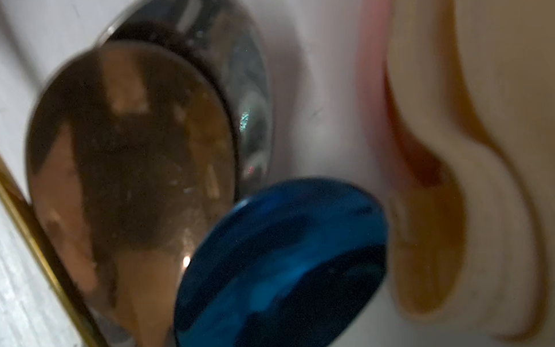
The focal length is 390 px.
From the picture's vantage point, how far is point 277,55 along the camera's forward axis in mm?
88

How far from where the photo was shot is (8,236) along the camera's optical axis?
0.072 m

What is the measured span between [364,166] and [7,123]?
0.079m

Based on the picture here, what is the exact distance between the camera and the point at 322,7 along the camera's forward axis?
0.297 feet

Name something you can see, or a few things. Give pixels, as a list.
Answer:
- glossy blue spoon (279,277)
- copper-toned spoon (131,176)

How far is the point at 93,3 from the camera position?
0.076 m

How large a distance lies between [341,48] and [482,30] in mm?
25

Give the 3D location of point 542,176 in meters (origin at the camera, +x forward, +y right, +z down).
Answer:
(0.082, 0.043, 0.001)

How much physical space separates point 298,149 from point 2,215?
2.63 inches

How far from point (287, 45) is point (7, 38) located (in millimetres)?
59

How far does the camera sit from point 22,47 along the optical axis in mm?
72

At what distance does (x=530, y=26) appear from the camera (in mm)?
91

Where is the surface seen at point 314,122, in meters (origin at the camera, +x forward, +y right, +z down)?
(0.091, 0.007, -0.010)

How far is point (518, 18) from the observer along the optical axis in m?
0.090

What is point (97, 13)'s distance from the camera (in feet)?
0.250
